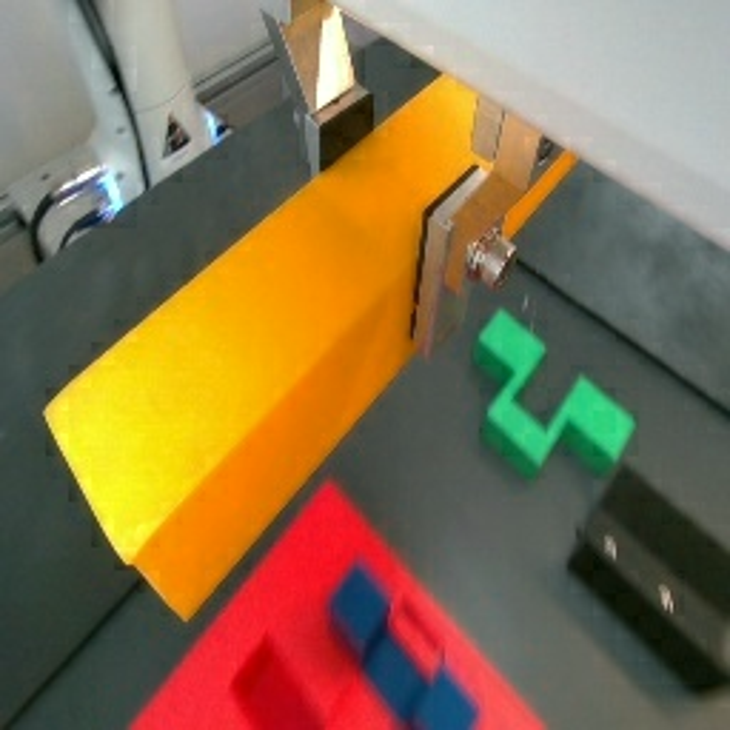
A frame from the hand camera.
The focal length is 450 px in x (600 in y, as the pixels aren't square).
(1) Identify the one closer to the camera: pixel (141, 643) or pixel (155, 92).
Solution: Pixel (141, 643).
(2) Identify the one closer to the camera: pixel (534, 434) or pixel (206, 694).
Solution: Pixel (206, 694).
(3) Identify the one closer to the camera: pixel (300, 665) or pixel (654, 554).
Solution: Pixel (300, 665).
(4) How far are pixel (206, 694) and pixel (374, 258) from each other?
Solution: 11.2 inches.
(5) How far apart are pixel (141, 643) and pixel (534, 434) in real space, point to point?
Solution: 14.9 inches.
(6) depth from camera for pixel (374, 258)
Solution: 5.0 inches.
